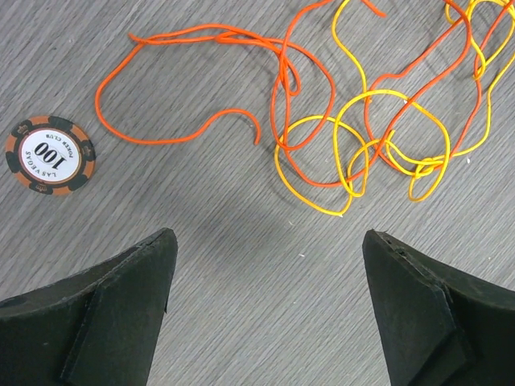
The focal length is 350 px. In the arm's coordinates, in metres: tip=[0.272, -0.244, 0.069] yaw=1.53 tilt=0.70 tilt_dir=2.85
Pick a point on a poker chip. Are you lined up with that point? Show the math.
Poker chip: pixel (50, 154)
Spot straight below the gripper: (255, 205)
Offset right in the image ≈ -0.104 m
Offset up in the image ≈ 0.032 m
Image right, in the arm's axes = (cos(yaw), sin(yaw)) = (cos(1.53), sin(1.53)) = (0.041, 0.999)
Image up, in the arm's axes = (-sin(yaw), cos(yaw)) = (-0.999, 0.041)
Move = offset right × image right + offset up × image up = -0.104 × (0.041, 0.999) + 0.032 × (-0.999, 0.041) = (-0.036, -0.103) m
New position = tip + move = (0.272, -0.244) + (-0.036, -0.103) = (0.236, -0.347) m
Length of the move = √((-0.036)² + (-0.103)²) = 0.109 m
Lined up (within 0.02 m)? 0.109 ≥ 0.02, so no
